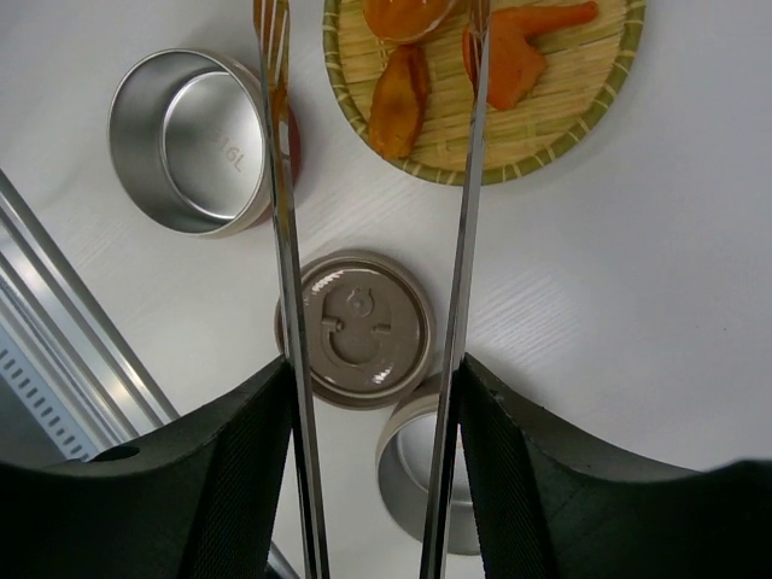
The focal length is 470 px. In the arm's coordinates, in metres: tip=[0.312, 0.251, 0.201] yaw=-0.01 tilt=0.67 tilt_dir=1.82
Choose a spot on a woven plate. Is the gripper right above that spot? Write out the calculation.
Woven plate: pixel (591, 57)
Spot straight below the gripper: (430, 264)
Error right in the picture ≈ 0.088 m
Error up in the picture ≈ 0.125 m
Picture right, in the arm's axes = (cos(yaw), sin(yaw)) = (cos(-0.01), sin(-0.01)) = (1.000, -0.010)
Picture up, in the arm's axes = (-sin(yaw), cos(yaw)) = (0.010, 1.000)
Move = error right × picture right + error up × picture up = 0.088 × (1.000, -0.010) + 0.125 × (0.010, 1.000) = (0.089, 0.124) m
Goal = tip + move = (0.312, 0.251) + (0.089, 0.124) = (0.401, 0.375) m
Length of the move = √(0.089² + 0.124²) = 0.153 m
Lined up (within 0.02 m)? 0.153 ≥ 0.02, so no
